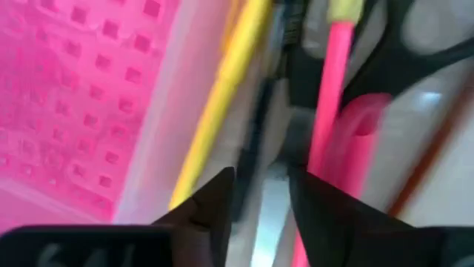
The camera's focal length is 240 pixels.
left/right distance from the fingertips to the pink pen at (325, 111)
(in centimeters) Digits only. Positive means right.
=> 1.9
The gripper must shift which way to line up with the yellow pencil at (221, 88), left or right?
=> left
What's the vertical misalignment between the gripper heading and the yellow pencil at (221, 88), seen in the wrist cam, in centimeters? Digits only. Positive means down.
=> -4.0
